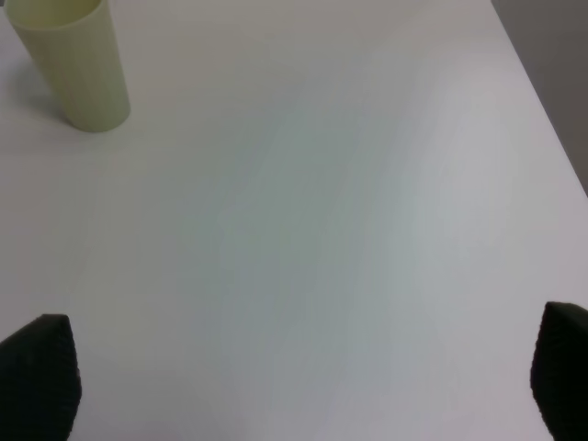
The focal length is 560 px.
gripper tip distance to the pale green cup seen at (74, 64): 12 in.
